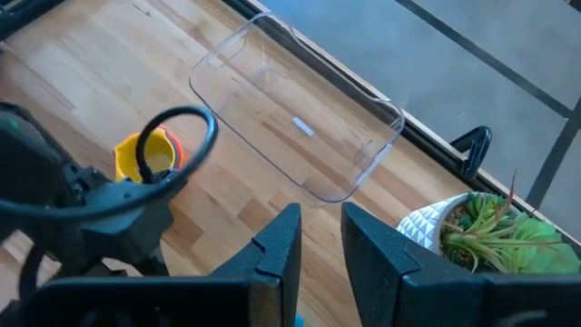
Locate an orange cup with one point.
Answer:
(149, 155)

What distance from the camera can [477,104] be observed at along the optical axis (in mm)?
1548

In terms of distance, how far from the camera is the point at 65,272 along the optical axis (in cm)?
22.2

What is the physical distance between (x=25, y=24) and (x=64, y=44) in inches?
2.88

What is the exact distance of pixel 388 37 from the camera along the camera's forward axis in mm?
1621

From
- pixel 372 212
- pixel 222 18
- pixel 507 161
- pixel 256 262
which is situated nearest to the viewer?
pixel 256 262

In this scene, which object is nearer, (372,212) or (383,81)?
(372,212)

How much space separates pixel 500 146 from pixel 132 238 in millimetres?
1723

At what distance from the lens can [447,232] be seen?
13.11 inches

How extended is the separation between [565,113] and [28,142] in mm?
2171

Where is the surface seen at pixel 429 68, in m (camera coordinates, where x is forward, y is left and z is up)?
(1.585, -0.721, 0.520)

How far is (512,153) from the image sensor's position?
1.480m

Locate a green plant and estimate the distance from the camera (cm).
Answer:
(477, 231), 30.2 cm

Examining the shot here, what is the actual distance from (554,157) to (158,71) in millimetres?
1861

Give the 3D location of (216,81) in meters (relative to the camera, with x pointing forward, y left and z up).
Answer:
(0.489, 0.132, 0.139)

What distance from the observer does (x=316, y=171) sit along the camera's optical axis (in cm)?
46.1

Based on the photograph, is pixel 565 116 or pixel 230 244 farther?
pixel 565 116

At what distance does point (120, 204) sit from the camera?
0.206 meters

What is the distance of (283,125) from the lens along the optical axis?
47.9 cm

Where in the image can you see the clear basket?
(295, 123)
